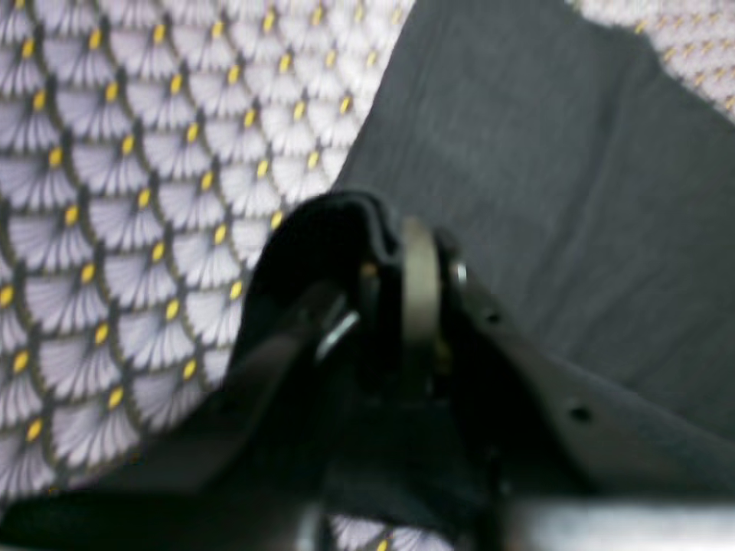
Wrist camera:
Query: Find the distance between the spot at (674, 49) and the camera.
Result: Approx. 34.0 cm
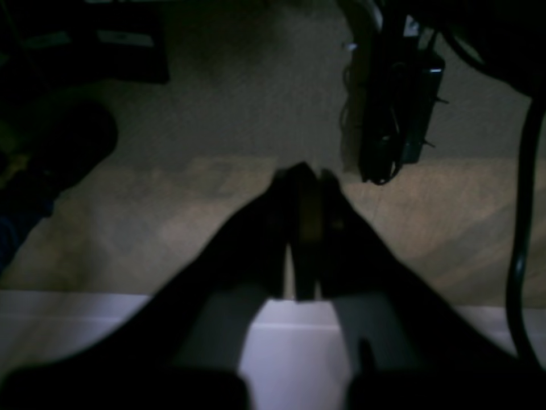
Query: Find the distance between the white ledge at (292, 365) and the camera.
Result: Approx. 105.5 cm
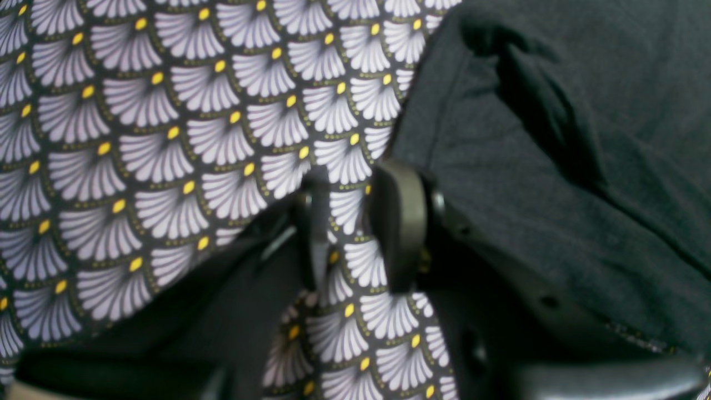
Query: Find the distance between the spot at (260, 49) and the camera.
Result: Approx. 15.1 cm
